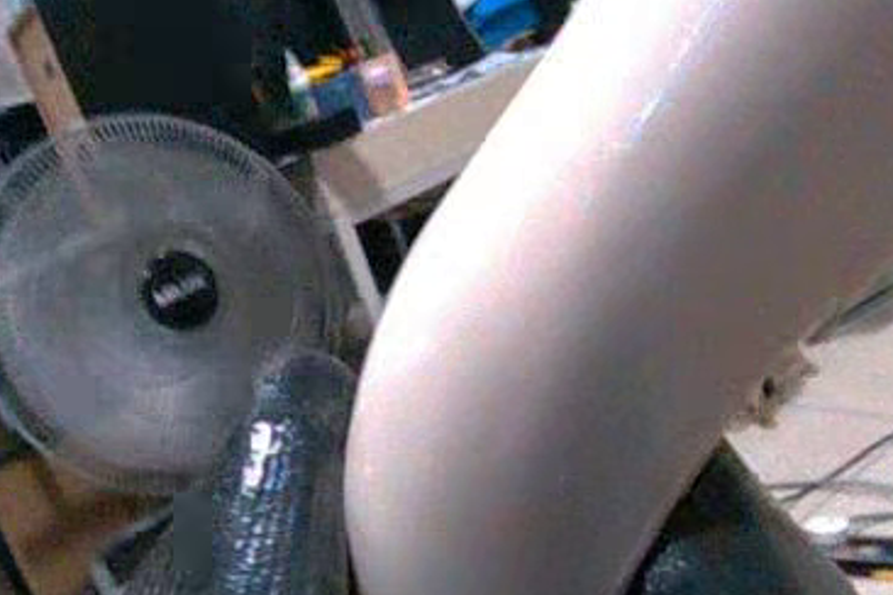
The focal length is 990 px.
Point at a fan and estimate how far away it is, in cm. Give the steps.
Location: (142, 262)
Opposite edges: (8, 421), (260, 159)
Apparent span = √((260 - 8)² + (421 - 159)²) = 364 px
Actual span ≈ 40.2 cm
Depth = focal length × actual span / apparent span = 990 × 40.2 / 364 = 109.3 cm
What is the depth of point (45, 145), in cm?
104.6
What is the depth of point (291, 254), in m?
1.145
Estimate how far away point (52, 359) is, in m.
1.017
